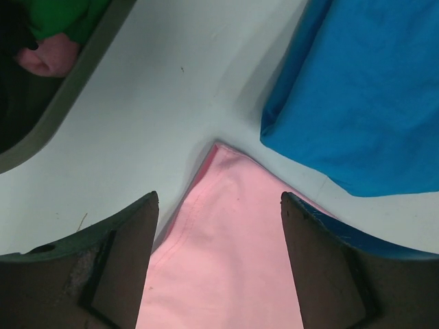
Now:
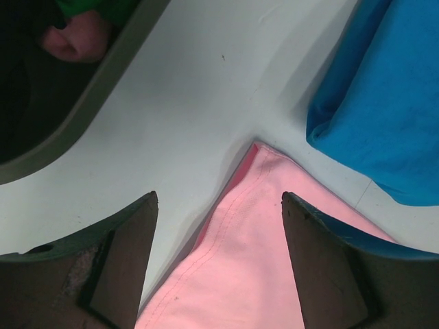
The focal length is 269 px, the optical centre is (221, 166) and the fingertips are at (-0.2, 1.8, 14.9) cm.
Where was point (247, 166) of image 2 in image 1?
[208, 164]
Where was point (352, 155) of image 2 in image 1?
[298, 151]
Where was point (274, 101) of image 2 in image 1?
[231, 106]
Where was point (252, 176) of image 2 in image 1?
[213, 173]
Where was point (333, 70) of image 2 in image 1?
[281, 78]
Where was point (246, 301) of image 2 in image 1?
[217, 290]
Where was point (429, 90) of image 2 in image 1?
[367, 93]
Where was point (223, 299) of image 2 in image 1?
[195, 289]
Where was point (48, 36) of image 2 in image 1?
[23, 56]
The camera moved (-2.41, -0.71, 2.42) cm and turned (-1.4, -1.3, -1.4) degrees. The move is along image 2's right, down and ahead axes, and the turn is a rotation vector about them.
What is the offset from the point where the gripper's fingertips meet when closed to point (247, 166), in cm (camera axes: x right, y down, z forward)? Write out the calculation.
Same point in image 1: (208, 164)
Lens distortion: small
With the camera's turn undone = (208, 164) rotated by (1.4, 1.3, 1.4) degrees = (214, 157)
Disparity in x = 214 - 247 = -33 px
Pixels from centre = 214 - 221 = -7 px
Depth = (focal length * move right - pixels from centre * move ahead) / disparity = (269 * (-2.41) - (-7) * 2.42) / (-33) = (-648.29 - (-16.94)) / (-33) = -631.35 / (-33) = 19.1 cm
Right of the camera = (x - centre x) * depth / focal length = (247 - 221) * 19.1 / 269 = 1.8 cm
Down from the camera = (y - centre y) * depth / focal length = (166 - 166) * 19.1 / 269 = 0.0 cm
Offset = (right, down, depth) - fingertips = (1.8, 0.0, 19.1) - (-0.2, 1.8, 14.9) = (2.0, -1.8, 4.2) cm
Between the fingers? no
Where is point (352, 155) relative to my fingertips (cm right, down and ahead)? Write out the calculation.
Same point in image 1: (298, 151)
Lens distortion: small
With the camera's turn undone = (298, 151) rotated by (1.4, 1.3, 1.4) degrees = (305, 146)
Disparity in x = 305 - 352 = -47 px
Pixels from centre = 305 - 221 = 84 px
Depth = (focal length * move right - pixels from centre * move ahead) / disparity = (269 * (-2.41) - 84 * 2.42) / (-47) = (-648.29 - 203.28) / (-47) = -851.57 / (-47) = 18.1 cm
Right of the camera = (x - centre x) * depth / focal length = (352 - 221) * 18.1 / 269 = 8.8 cm
Down from the camera = (y - centre y) * depth / focal length = (155 - 166) * 18.1 / 269 = -0.7 cm
Offset = (right, down, depth) - fingertips = (8.8, -0.7, 18.1) - (-0.2, 1.8, 14.9) = (9.0, -2.5, 3.2) cm
Between the fingers? no
